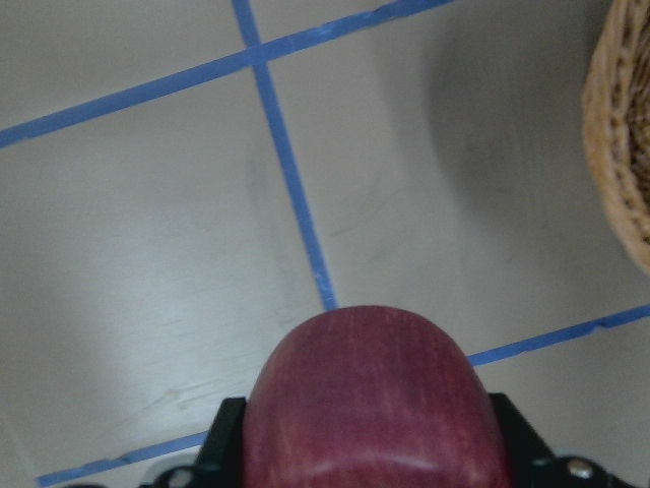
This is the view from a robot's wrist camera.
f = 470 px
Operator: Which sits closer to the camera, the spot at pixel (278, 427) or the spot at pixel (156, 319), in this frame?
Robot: spot at pixel (278, 427)
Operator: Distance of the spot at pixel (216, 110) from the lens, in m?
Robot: 0.289
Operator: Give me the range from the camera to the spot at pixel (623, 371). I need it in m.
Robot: 0.344
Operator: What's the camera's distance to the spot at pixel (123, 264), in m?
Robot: 0.311
